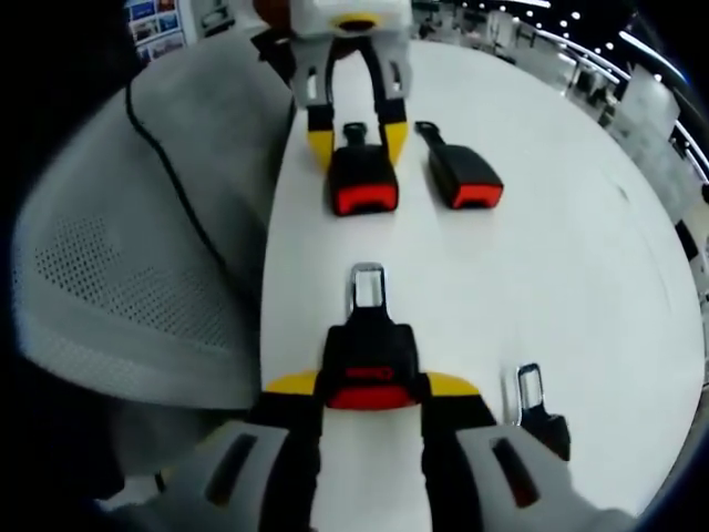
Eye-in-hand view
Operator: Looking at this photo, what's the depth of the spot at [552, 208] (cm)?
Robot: 18.8 cm
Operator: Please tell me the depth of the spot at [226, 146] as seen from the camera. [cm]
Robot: 17.4 cm
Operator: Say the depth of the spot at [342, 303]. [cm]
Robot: 15.0 cm
